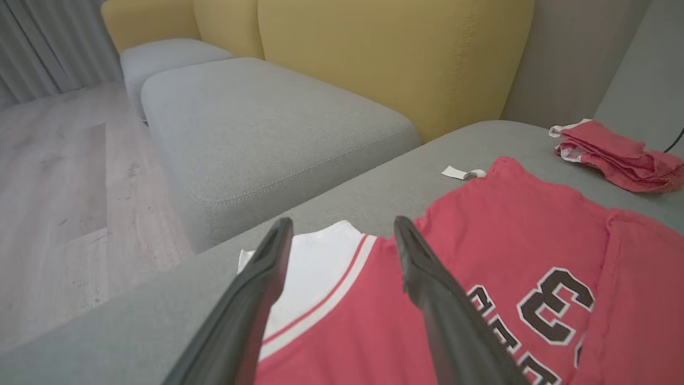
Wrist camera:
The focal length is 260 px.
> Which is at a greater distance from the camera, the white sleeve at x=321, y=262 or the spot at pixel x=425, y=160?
spot at pixel x=425, y=160
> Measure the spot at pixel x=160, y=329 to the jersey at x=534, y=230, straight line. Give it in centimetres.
38
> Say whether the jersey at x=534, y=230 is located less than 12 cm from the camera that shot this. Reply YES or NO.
NO
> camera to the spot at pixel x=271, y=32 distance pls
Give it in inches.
46
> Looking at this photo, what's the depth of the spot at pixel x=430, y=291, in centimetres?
7
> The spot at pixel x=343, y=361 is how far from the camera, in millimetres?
192
